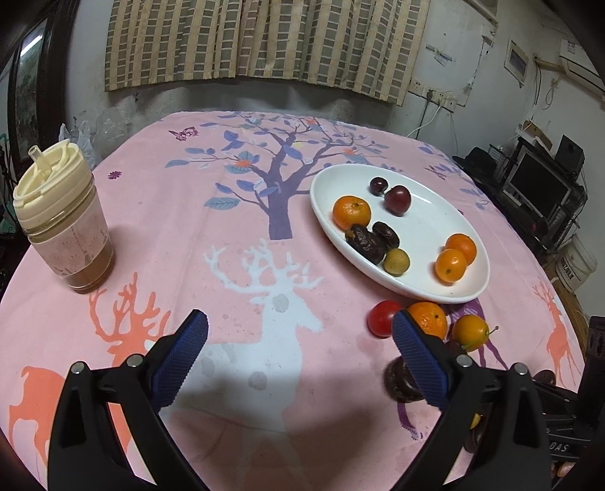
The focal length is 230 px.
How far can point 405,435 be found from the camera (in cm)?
11.5

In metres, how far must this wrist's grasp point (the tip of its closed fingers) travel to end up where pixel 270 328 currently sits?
0.051

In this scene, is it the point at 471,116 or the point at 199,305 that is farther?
the point at 471,116

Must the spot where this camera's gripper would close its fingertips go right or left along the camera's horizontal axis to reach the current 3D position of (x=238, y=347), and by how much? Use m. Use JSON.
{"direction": "left", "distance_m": 0.044}

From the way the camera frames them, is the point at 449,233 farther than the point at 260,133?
No

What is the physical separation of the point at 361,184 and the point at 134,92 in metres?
1.195

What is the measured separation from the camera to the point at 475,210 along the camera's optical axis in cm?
39.2

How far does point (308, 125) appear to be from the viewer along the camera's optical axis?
0.536 meters

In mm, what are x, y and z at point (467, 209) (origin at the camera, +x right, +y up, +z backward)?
(350, 83, -387)

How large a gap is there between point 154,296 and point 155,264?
0.035 meters

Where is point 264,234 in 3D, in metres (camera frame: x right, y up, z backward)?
(-0.036, 0.015, -0.240)

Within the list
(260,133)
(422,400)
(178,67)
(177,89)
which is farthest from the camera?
(177,89)

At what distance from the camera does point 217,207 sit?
0.844 ft

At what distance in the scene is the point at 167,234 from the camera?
0.213 meters

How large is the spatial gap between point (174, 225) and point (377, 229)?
8.46 inches

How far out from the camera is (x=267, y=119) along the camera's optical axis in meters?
0.533

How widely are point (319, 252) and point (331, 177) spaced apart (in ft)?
0.418

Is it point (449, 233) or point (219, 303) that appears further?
point (449, 233)

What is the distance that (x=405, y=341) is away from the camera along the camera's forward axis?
0.305ft

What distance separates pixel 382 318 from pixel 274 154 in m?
0.326

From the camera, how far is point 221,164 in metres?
0.334

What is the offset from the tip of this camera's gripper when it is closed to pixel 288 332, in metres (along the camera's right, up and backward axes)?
(-0.008, -0.029, -0.038)

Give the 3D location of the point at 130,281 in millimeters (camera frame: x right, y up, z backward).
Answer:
(-151, -29, -167)

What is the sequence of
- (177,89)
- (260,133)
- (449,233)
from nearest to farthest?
(449,233) < (260,133) < (177,89)

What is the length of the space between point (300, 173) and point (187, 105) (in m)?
0.923

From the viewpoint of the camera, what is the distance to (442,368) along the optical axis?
6.2 cm

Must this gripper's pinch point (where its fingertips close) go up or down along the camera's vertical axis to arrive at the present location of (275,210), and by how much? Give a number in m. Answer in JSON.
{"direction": "up", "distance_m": 0.080}
